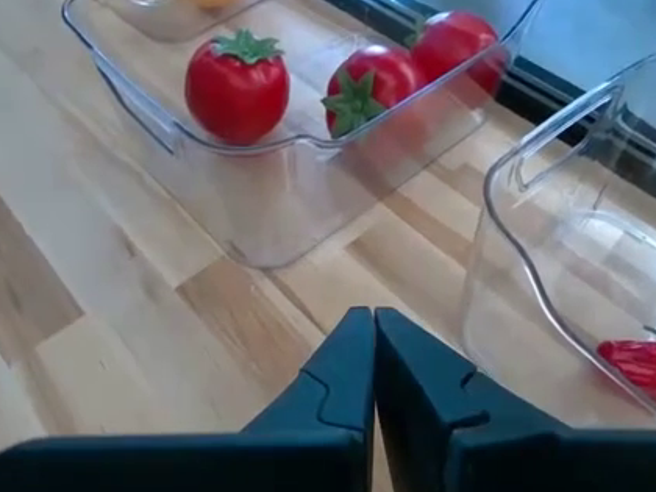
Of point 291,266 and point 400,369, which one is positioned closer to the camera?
point 400,369

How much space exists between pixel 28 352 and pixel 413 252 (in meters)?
0.218

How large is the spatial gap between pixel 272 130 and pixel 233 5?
19.0cm

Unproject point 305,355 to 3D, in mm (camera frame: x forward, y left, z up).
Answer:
(269, 12, -58)

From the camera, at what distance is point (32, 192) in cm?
32.7

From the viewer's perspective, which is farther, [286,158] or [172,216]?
[172,216]

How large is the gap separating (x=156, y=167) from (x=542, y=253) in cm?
25.5

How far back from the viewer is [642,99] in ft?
1.250

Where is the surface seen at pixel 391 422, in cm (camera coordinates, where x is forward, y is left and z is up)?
(8.6, -1.1, -3.0)

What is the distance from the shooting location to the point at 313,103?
384mm

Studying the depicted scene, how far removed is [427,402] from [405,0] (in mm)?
441

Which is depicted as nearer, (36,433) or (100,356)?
(36,433)

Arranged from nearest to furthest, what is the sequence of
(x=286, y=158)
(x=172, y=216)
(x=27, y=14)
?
1. (x=286, y=158)
2. (x=172, y=216)
3. (x=27, y=14)

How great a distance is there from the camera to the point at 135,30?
437 millimetres

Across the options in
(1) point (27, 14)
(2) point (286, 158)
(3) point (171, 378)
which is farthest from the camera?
(1) point (27, 14)

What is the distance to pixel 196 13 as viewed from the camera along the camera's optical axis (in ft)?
1.484

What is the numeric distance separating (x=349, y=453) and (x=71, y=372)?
10.43 inches

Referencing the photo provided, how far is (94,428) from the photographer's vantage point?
24.3cm

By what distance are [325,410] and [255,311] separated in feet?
0.734

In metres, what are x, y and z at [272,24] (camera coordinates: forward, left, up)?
(0.446, 0.049, 0.196)

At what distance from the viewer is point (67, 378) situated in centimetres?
25.7

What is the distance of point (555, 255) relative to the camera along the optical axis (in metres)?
0.308

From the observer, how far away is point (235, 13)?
1.490 ft
